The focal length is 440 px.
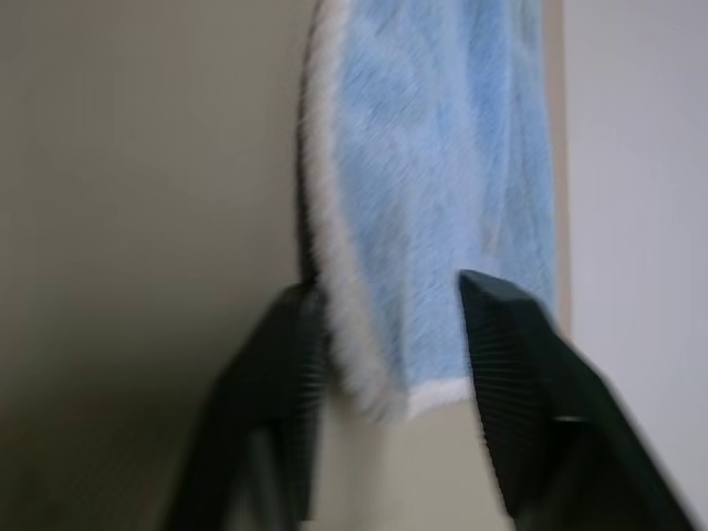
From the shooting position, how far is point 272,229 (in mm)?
85

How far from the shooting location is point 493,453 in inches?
2.96

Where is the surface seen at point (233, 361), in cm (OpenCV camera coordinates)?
(-1.7, 1.4, 6.4)

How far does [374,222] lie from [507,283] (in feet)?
0.109

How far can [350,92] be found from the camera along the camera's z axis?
0.099m

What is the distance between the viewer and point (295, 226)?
0.089m

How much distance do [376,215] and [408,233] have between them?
14 mm

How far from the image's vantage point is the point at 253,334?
0.067 m

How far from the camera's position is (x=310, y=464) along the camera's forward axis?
7.1cm

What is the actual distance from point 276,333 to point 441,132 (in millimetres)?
95

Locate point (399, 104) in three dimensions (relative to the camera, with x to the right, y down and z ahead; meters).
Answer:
(0.014, -0.042, 0.114)

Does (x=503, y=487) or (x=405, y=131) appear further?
(x=405, y=131)

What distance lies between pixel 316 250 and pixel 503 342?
4.0cm

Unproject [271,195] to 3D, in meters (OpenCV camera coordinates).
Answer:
(-0.015, -0.014, 0.085)

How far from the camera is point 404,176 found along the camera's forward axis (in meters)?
0.113

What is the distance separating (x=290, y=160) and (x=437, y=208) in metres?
0.054

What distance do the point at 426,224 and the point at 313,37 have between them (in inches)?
2.18

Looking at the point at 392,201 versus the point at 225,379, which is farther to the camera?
the point at 392,201

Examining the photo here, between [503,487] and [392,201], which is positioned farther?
[392,201]

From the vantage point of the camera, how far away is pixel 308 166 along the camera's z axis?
0.299 feet

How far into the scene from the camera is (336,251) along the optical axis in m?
0.090
